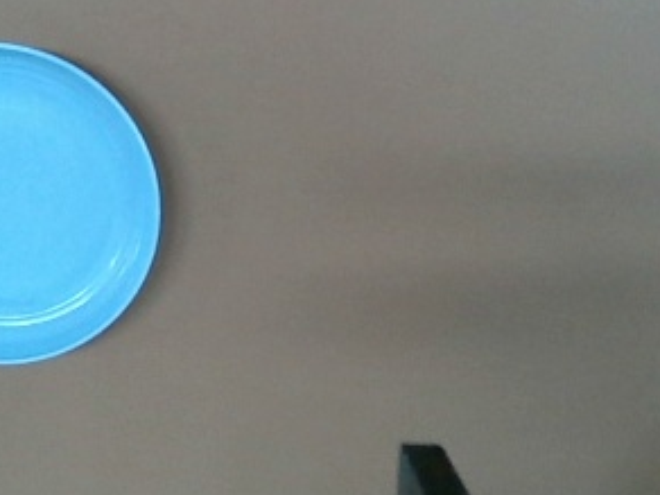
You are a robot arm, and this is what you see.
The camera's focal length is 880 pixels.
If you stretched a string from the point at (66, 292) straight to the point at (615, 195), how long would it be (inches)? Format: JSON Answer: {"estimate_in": 13.7}
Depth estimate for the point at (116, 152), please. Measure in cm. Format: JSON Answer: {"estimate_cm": 51.6}
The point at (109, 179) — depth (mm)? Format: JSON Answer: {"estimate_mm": 521}
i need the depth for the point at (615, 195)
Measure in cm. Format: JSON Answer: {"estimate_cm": 57.5}
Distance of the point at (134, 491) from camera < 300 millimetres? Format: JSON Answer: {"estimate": false}
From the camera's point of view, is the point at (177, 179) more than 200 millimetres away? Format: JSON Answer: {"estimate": true}
